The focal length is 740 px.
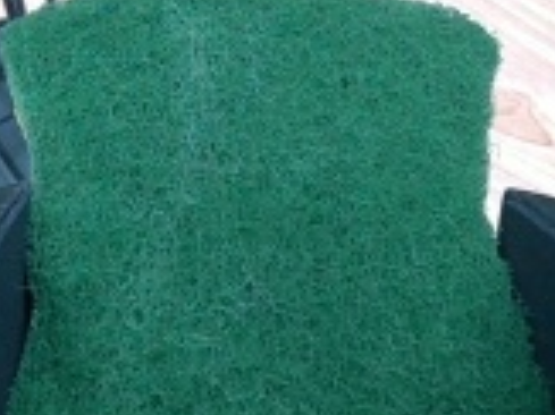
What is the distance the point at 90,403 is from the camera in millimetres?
75

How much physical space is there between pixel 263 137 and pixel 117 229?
2.0 cm

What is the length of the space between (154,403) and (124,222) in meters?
0.02

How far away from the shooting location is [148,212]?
0.08m

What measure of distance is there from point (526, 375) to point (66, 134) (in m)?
0.06

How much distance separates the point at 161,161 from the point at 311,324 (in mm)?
25

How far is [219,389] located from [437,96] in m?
0.04

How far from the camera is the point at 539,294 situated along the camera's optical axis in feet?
0.28

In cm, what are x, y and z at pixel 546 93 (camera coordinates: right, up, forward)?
(10.9, 4.7, 31.6)

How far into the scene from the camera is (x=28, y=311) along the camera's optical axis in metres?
0.08

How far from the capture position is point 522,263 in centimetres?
8.9

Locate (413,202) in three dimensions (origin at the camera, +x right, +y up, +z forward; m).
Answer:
(0.015, 0.001, 0.087)

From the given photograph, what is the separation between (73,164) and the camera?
86 mm

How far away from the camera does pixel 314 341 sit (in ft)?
0.26

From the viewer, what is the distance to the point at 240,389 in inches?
2.98

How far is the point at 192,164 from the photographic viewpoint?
85 millimetres

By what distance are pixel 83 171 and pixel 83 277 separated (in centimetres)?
1.3

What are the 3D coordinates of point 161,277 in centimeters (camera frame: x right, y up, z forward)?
(-1.3, -0.8, 8.0)
